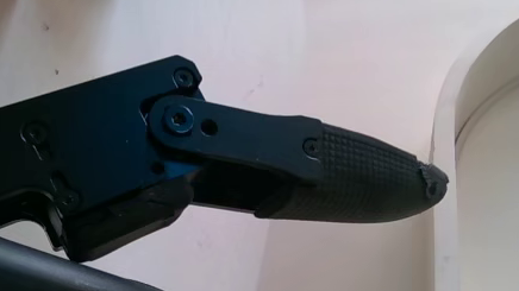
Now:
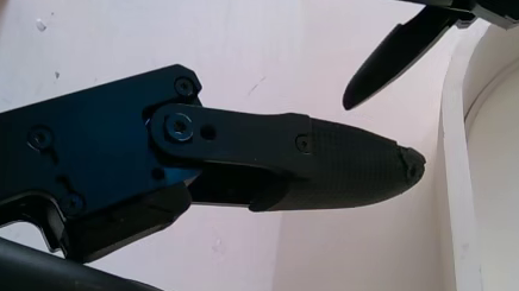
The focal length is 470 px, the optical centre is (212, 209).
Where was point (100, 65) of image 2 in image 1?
[99, 65]
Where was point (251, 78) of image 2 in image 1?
[248, 84]
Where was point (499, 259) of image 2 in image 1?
[479, 273]
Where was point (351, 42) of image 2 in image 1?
[352, 53]
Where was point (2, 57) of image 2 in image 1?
[8, 54]
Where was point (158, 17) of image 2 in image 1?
[159, 22]
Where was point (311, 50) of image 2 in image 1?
[312, 59]
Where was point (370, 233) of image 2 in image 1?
[356, 240]
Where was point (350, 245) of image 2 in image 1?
[336, 250]
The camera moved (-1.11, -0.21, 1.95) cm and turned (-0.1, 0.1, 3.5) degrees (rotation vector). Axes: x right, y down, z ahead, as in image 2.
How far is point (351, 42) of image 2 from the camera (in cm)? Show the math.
In image 1: (352, 53)
Lens distortion: small
Corrected for the turn = (352, 53) rotated by (0.1, -0.1, -3.5) degrees = (341, 44)
Disparity in x = 341 - 351 = -10 px
Pixels from centre = 341 - 212 = 129 px
Depth = (focal length * move right - pixels from centre * move ahead) / disparity = (470 * (-1.11) - 129 * 1.95) / (-10) = (-521.7 - 251.55) / (-10) = -773.25 / (-10) = 77.3 cm
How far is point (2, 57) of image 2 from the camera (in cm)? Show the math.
In image 1: (8, 54)
Lens distortion: small
Corrected for the turn = (8, 54) rotated by (0.1, -0.1, -3.5) degrees = (-2, 66)
Disparity in y = 66 - 57 = 9 px, too small to triangulate
Depth ~ 20.7 cm
